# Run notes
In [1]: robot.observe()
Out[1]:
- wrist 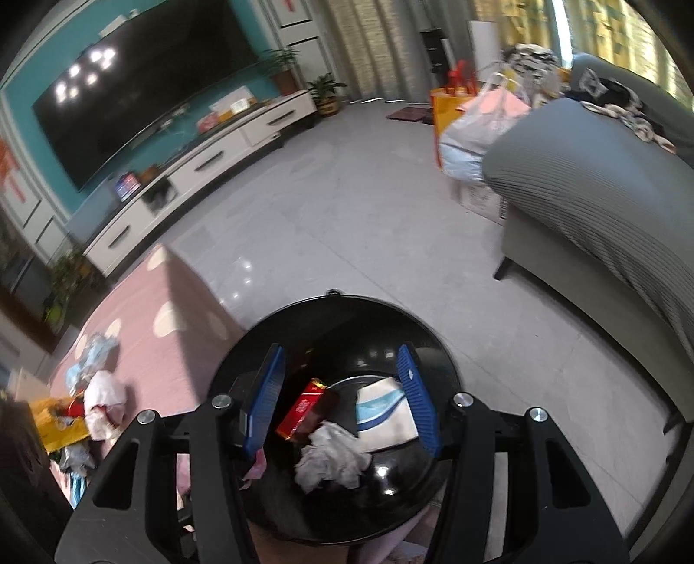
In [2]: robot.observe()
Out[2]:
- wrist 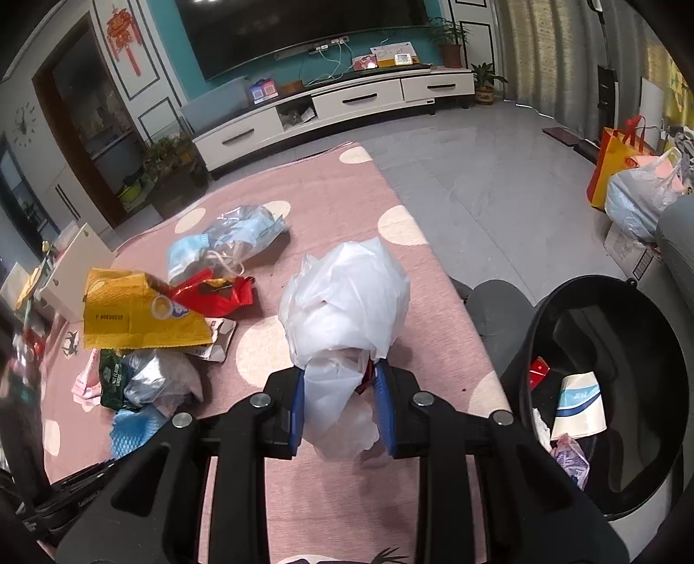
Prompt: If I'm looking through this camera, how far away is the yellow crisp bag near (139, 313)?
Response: The scene depth at the yellow crisp bag near (139, 313) is 15.2 cm.

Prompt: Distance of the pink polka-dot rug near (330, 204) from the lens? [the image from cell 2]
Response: From the lens, the pink polka-dot rug near (330, 204) is about 32.9 cm away.

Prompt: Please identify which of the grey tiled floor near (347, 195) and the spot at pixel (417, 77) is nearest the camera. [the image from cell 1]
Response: Of the grey tiled floor near (347, 195) and the spot at pixel (417, 77), the one in front from the camera's view is the grey tiled floor near (347, 195).

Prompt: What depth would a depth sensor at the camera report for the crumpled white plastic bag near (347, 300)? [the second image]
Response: The distance between the lens and the crumpled white plastic bag near (347, 300) is 9.2 cm.

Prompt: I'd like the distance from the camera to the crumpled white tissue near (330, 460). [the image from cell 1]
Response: The distance from the camera to the crumpled white tissue near (330, 460) is 27.5 cm.

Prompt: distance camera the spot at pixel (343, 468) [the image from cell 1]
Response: The scene depth at the spot at pixel (343, 468) is 27.5 cm.

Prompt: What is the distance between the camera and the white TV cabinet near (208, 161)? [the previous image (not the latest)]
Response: The z-distance from the camera to the white TV cabinet near (208, 161) is 152.1 cm.

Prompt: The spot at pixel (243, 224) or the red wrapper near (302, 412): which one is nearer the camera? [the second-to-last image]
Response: Of the two, the spot at pixel (243, 224) and the red wrapper near (302, 412), the one nearest the camera is the red wrapper near (302, 412).

